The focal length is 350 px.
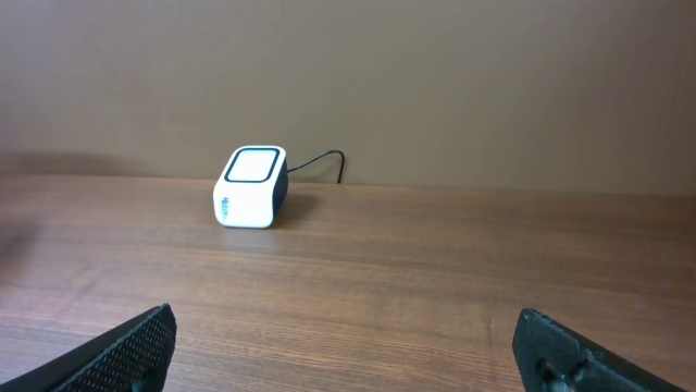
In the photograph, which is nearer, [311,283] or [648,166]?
[311,283]

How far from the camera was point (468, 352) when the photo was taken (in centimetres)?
30.6

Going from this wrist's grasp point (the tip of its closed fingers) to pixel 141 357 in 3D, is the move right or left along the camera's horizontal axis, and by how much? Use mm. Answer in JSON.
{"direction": "left", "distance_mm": 46}

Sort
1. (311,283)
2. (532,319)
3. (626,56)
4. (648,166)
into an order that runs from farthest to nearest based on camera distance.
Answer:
(648,166) → (626,56) → (311,283) → (532,319)

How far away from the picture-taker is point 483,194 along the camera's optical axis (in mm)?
580

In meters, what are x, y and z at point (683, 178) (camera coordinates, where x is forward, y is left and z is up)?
(0.538, -0.521, 0.026)

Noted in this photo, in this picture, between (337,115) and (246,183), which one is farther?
(337,115)

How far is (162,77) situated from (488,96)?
55.5cm

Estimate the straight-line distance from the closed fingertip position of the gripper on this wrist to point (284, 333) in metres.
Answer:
0.262

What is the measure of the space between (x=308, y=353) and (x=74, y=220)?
0.478 meters

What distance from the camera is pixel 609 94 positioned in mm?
508

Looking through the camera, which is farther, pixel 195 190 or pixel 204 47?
pixel 195 190

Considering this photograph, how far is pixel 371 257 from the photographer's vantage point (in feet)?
1.430

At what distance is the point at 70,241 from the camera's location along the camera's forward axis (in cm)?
49.9

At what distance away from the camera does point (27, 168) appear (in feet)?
2.530

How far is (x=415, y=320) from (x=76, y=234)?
19.76 inches

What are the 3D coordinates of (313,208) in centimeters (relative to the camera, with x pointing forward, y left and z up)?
(56.0, 4.9, -2.2)

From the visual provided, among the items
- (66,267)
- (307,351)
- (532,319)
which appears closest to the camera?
(532,319)

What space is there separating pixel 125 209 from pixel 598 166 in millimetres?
772

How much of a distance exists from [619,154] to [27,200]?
1.007 metres

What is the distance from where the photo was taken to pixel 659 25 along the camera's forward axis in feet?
1.523

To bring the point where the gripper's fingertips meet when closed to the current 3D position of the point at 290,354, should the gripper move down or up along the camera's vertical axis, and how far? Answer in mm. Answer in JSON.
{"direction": "down", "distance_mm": 106}

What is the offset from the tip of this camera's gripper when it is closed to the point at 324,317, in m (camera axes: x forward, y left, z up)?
(0.254, 0.020, -0.086)

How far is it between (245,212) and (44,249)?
27.9 centimetres

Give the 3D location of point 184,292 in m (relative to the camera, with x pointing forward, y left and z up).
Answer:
(0.391, 0.178, -0.108)

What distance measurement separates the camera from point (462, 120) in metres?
0.562

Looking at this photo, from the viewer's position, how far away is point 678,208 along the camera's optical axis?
1.698ft
